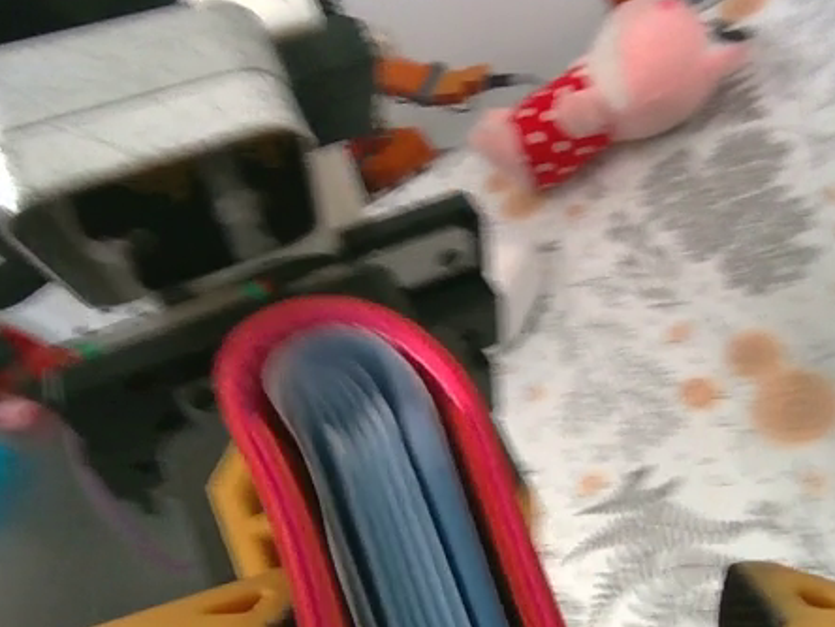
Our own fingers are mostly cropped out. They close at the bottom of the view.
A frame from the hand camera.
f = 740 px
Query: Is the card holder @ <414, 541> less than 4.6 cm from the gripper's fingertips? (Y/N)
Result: Y
